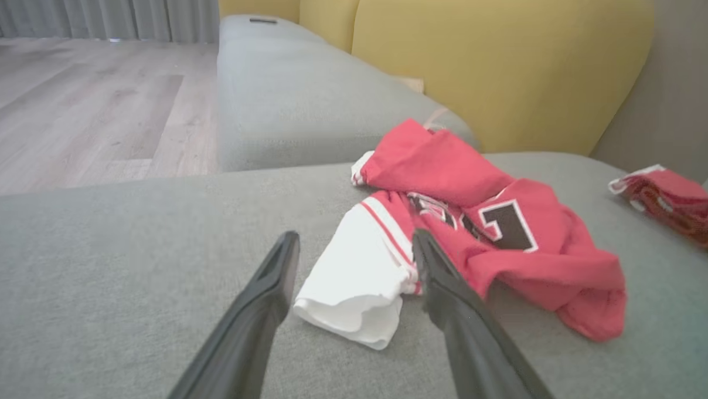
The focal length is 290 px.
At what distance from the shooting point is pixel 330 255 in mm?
183

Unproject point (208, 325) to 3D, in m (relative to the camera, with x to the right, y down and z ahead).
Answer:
(-0.082, 0.071, 0.157)

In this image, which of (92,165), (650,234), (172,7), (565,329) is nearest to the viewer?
(565,329)

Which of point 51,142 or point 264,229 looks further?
point 51,142

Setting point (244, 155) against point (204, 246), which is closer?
point (204, 246)

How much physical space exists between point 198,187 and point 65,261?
122 mm

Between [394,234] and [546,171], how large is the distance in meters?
0.35

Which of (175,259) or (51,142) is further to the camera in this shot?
(51,142)

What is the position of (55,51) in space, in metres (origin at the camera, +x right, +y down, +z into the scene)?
(-2.282, -1.136, 2.107)

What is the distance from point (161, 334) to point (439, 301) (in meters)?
0.15

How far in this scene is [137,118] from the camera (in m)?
1.27

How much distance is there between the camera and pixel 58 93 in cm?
140.4

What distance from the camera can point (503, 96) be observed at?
669mm

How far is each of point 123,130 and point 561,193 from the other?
1472 mm

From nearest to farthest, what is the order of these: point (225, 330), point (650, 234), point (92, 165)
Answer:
point (225, 330)
point (650, 234)
point (92, 165)

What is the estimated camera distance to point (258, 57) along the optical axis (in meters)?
0.89

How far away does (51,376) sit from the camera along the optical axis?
0.409ft

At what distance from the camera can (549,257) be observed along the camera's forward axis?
0.532 feet

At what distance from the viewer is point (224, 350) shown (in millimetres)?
59

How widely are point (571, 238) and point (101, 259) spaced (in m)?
0.33

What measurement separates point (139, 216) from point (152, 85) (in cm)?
186.1

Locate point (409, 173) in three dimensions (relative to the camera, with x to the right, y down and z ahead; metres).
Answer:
(0.047, -0.022, 0.244)

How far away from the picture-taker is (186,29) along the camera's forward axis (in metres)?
2.88
